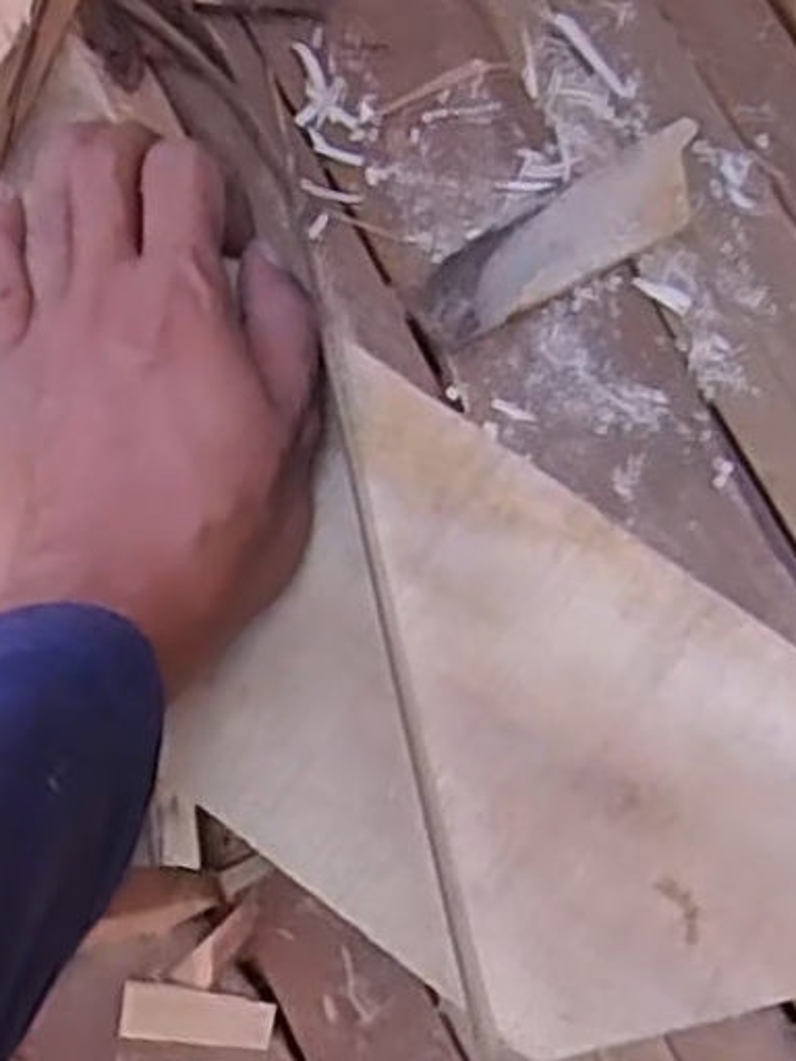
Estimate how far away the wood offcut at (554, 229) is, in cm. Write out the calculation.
Edge pixels: (404, 299), (696, 133)
Real size ≈ 29.5 cm
Size in the image = sqrt((696 - 404)^2 + (299 - 133)^2) = 336 px
Focal length ≈ 1380 px
Depth = focal length * real size / size in the image = 1380 * 29.5 / 336 = 121.2 cm
